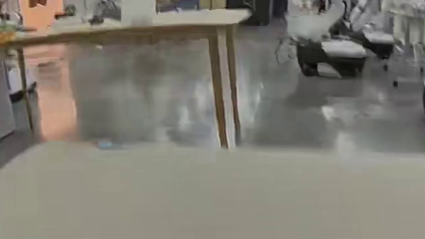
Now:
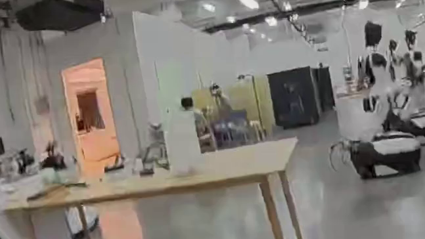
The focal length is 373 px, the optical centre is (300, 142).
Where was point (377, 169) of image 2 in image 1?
[320, 68]
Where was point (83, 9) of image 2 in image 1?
out of view
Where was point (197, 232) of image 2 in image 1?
[134, 102]
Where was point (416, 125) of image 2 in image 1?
[366, 38]
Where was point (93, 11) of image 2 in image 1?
out of view
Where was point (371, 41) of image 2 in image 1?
out of view
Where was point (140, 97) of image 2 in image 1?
out of view
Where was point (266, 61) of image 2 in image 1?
out of view
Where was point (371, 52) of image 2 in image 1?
out of view
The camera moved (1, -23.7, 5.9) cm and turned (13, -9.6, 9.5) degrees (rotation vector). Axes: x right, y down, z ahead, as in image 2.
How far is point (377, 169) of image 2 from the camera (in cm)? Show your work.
Same point in image 1: (320, 68)
Lens distortion: small
Without the rotation = (320, 68) rotated by (-13, 9.6, -9.5) degrees = (377, 145)
Shift in y = 145 - 169 = -24 px
Pixels from centre = 145 - 142 = 3 px
Depth = (focal length × move down - pixels from centre × move ahead) / shift = (373 × (-23.7) - 3 × 5.9) / (-24) = (-8840.1 - 17.7) / (-24) = -8857.8 / (-24) = 369.1 cm
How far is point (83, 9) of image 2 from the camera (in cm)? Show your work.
Same point in image 1: out of view, so can't triangulate
Depth by eye ≈ 578.1 cm
